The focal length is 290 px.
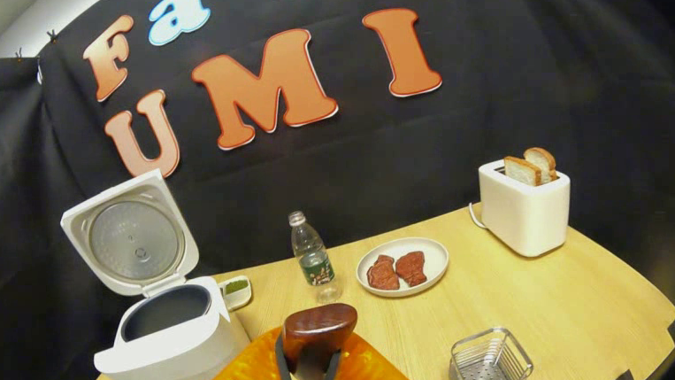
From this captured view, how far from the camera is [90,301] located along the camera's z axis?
0.61m

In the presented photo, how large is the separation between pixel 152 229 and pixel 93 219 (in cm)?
11.2

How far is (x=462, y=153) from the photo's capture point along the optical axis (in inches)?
30.19

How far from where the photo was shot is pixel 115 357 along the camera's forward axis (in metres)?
0.21

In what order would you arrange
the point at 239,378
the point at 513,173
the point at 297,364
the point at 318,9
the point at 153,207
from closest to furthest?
the point at 239,378 → the point at 297,364 → the point at 153,207 → the point at 513,173 → the point at 318,9

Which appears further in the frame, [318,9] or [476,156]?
[476,156]

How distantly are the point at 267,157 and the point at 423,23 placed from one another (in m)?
0.63

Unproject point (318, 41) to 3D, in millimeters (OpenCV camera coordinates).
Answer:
(-37, -446, 651)

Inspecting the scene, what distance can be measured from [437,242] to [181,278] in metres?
0.55

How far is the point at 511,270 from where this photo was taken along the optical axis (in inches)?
17.97

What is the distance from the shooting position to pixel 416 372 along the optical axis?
1.041 feet

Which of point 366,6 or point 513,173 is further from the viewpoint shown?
point 366,6

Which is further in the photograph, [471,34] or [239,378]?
[471,34]

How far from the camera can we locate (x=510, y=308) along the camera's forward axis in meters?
0.37

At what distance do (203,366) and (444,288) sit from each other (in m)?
0.44

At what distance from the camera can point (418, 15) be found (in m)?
0.63

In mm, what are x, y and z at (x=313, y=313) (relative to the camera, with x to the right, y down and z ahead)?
(-9, 59, 109)

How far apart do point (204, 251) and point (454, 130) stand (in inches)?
34.77

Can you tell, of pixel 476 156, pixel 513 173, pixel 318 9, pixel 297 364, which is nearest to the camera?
pixel 297 364

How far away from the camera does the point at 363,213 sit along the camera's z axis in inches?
31.95

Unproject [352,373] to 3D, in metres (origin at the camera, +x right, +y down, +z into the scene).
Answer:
(0.008, 0.079, 0.087)

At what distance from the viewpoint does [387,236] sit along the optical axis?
2.540 feet

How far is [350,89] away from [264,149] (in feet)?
0.96
